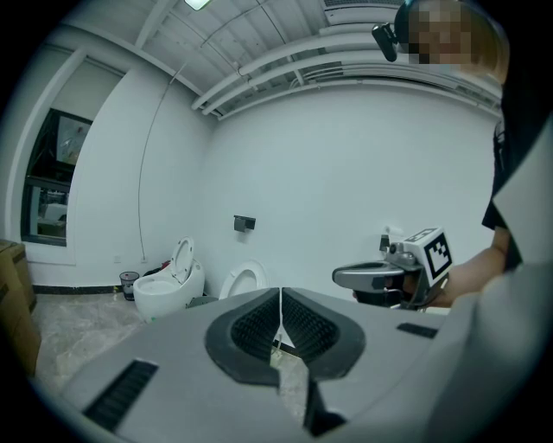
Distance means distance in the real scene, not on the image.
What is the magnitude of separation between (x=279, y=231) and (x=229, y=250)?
0.597 m

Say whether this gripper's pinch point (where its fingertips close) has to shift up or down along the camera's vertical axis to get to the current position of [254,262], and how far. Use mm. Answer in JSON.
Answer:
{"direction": "down", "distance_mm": 209}

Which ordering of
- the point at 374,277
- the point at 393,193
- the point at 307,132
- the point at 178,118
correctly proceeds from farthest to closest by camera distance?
the point at 178,118 → the point at 307,132 → the point at 393,193 → the point at 374,277

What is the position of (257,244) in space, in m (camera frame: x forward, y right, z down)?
(1.116, -0.179, 0.196)

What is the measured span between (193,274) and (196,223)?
82.9 centimetres

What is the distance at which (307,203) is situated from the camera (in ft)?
3.148

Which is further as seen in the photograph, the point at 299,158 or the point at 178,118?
the point at 178,118

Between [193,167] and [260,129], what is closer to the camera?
[260,129]

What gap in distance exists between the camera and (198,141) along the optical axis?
1563mm

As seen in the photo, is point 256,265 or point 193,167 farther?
point 193,167

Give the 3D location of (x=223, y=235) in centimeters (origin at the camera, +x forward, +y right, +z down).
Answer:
(132.8, -58.9, 14.8)

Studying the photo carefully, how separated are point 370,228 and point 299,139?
36.76 inches

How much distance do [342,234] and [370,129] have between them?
2.856 feet

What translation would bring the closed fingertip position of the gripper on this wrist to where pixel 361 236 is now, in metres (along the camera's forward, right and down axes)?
(0.656, 0.535, 0.042)

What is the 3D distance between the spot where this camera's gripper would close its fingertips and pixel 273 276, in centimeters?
98.9

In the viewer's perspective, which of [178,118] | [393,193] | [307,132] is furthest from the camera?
[178,118]

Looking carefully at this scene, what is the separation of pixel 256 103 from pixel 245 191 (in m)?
1.189

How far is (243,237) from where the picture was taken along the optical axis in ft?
3.939

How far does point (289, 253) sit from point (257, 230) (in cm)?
35.2

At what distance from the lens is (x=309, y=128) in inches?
39.88

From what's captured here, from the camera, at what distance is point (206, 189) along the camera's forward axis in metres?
1.583

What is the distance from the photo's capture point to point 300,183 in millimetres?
1001

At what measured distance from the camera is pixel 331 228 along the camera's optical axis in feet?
2.828

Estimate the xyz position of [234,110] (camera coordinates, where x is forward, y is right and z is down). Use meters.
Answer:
(1.447, -0.615, -1.567)

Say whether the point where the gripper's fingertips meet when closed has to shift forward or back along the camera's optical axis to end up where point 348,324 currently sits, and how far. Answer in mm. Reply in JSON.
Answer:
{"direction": "back", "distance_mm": 57}

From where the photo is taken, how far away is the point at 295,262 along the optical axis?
0.951 meters

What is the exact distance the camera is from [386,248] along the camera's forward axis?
26.15 inches
